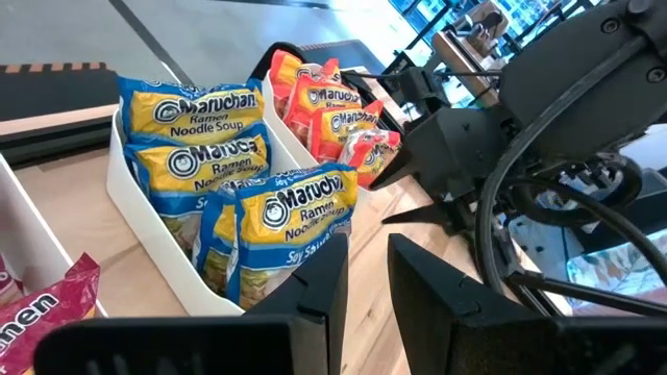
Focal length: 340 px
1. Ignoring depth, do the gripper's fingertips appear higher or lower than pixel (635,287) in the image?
Higher.
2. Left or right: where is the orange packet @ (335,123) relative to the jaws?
Left.
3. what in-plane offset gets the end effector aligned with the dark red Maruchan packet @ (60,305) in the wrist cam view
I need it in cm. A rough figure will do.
13 centimeters left / 4 centimeters down.
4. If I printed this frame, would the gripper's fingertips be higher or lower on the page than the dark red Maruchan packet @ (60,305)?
Higher.
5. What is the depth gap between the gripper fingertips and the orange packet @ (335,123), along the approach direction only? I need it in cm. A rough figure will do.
Around 31 centimeters.
